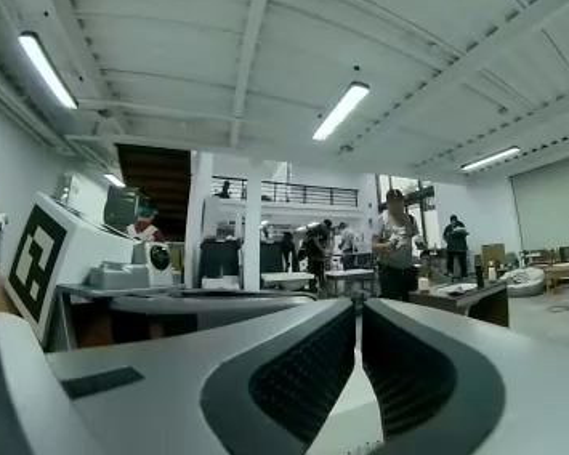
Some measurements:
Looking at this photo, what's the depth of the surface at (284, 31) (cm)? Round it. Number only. 164
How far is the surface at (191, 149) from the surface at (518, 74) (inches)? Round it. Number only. 175
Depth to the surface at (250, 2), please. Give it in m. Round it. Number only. 1.38
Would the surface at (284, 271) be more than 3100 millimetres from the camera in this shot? Yes.
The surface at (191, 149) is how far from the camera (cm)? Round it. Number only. 360
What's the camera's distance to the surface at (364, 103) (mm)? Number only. 2528
